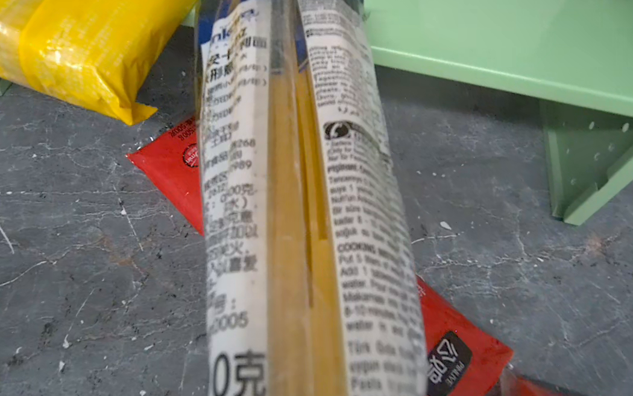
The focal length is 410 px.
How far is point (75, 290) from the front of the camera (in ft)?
0.909

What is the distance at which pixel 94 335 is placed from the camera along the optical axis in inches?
10.36

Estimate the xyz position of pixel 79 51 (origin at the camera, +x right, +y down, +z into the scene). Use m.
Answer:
(-0.102, -0.059, 0.177)

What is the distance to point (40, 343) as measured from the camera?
25.8cm

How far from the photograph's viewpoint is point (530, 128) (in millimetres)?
381

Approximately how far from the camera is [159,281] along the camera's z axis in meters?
0.284

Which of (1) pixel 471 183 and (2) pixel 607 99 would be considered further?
(1) pixel 471 183

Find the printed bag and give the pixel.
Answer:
[302, 230]

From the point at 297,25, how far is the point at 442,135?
268mm

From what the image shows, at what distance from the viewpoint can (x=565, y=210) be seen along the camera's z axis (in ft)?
1.054

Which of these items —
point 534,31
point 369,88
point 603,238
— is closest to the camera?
point 369,88

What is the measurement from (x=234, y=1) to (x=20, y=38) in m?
0.104

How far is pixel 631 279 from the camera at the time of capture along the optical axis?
1.013ft

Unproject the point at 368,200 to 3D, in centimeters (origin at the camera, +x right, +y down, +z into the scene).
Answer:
(1.1, 0.1, 9.1)

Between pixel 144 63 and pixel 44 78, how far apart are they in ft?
0.139

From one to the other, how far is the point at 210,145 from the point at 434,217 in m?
0.255

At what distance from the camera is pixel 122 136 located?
34.6cm

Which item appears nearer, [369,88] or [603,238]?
[369,88]
